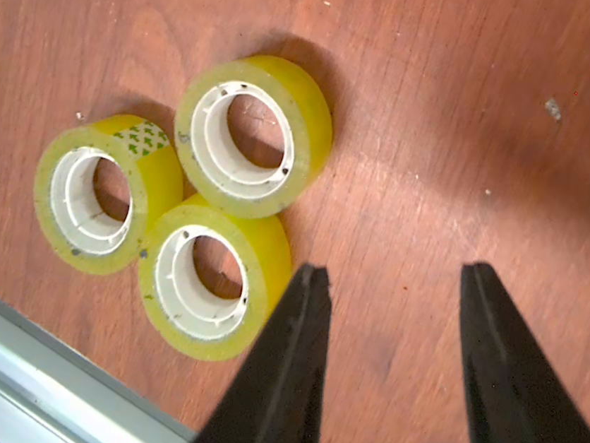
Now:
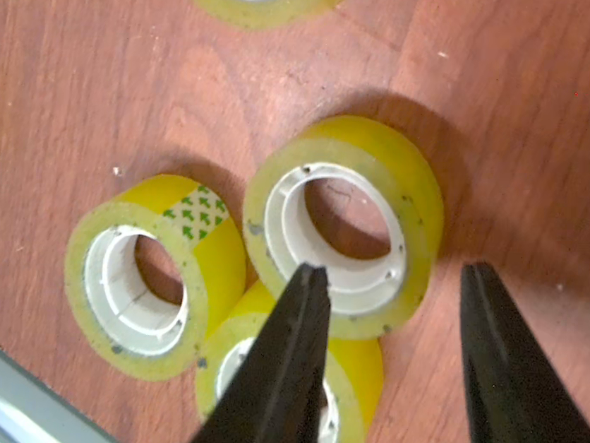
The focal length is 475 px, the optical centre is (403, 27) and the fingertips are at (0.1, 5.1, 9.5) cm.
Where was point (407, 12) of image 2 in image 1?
out of view
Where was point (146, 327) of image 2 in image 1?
[100, 234]
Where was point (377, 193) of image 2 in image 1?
[279, 109]
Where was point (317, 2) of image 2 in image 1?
out of view
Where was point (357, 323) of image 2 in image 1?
[259, 205]
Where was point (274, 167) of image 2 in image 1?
[199, 90]
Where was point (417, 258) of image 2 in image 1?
[311, 155]
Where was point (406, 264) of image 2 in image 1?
[297, 158]
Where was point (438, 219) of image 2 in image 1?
[327, 128]
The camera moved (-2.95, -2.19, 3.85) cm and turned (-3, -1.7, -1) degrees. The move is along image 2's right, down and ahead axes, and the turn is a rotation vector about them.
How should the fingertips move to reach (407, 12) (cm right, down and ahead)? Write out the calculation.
Same point in image 1: out of view, so can't triangulate
Depth by eye ≈ 11.7 cm
Right of the camera = (x − centre x) × depth / focal length = (407 − 403) × 11.7 / 475 = 0.1 cm
Down from the camera = (y − centre y) × depth / focal length = (12 − 27) × 11.7 / 475 = -0.4 cm
From the fingertips = (right, down, depth) − fingertips = (0.1, -0.4, 11.7) − (0.1, 5.1, 9.5) = (0.0, -5.5, 2.2) cm
Between the fingers? no
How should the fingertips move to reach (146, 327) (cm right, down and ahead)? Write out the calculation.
Same point in image 1: (100, 234)
Lens distortion: small
Corrected for the turn = (100, 234) rotated by (3, 1.7, 1) degrees = (122, 197)
Parallax in y = 197 − 327 = -130 px
Pixels from centre = 197 − 27 = 170 px
Depth = (focal length × move down − pixels from centre × move ahead) / parallax = (475 × (-2.19) − 170 × 3.85) / (-130) = (-1040.25 − 654.5) / (-130) = -1694.75 / (-130) = 13.0 cm
Right of the camera ≈ -7.0 cm
Down from the camera ≈ 7.7 cm
From the fingertips = (right, down, depth) − fingertips = (-7.0, 7.7, 13.0) − (0.1, 5.1, 9.5) = (-7.1, 2.6, 3.5) cm
Between the fingers? no
